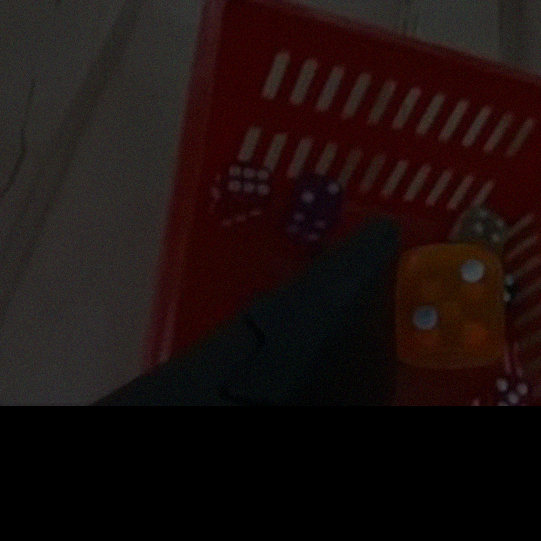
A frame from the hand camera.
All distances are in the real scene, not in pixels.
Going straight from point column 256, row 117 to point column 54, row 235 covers 0.055 metres.
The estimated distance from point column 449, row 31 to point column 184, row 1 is 0.102 metres.
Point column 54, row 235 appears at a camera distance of 0.199 metres.
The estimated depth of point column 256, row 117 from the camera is 0.200 metres.
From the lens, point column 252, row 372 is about 0.069 metres away.
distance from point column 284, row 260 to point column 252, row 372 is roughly 0.135 metres
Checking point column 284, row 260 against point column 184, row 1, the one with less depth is point column 284, row 260.
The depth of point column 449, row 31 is 0.287 metres.
